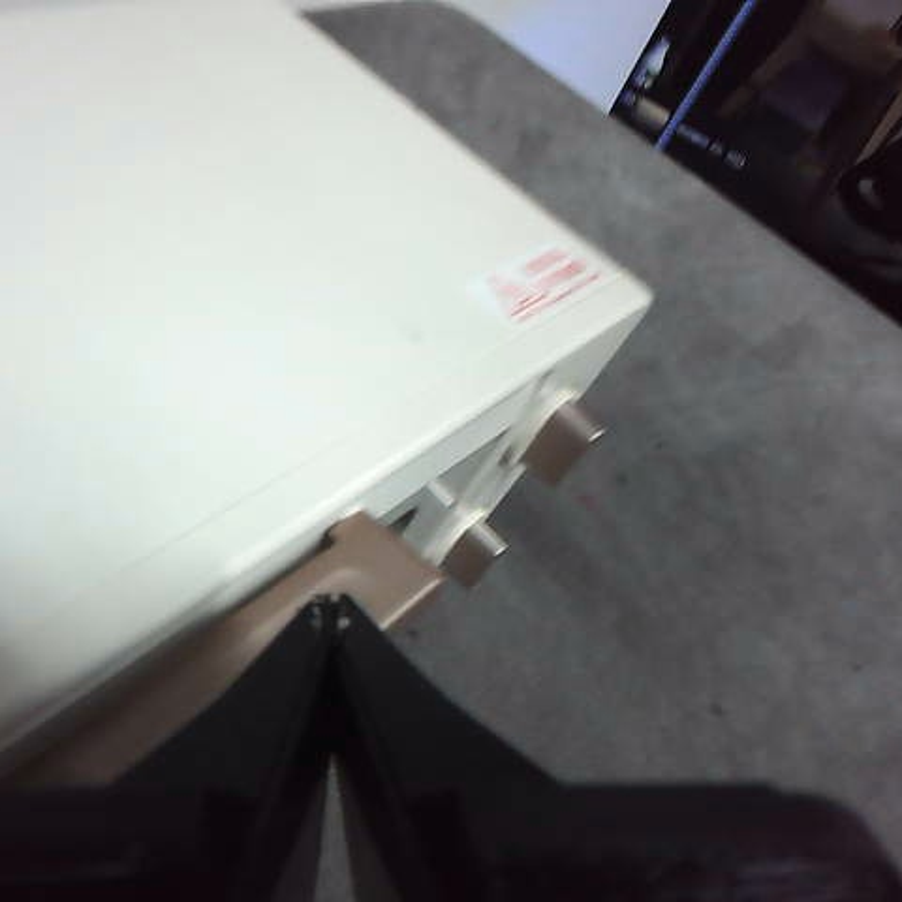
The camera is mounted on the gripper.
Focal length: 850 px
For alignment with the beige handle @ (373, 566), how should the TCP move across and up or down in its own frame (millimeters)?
9 mm right and 23 mm down
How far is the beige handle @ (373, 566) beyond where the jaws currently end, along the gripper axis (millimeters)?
About 71 mm
